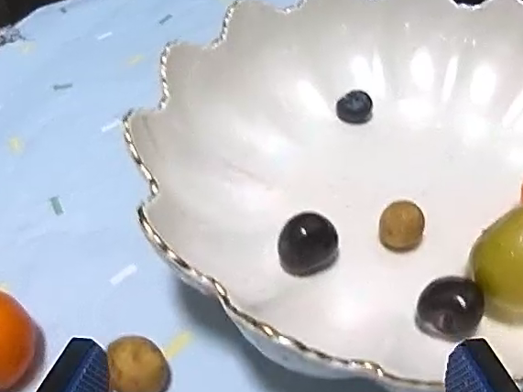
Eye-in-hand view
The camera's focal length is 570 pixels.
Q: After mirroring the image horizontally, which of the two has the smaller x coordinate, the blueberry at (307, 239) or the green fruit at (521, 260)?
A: the green fruit
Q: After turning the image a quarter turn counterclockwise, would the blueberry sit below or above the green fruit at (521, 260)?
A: below
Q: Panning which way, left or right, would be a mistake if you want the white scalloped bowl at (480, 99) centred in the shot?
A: left
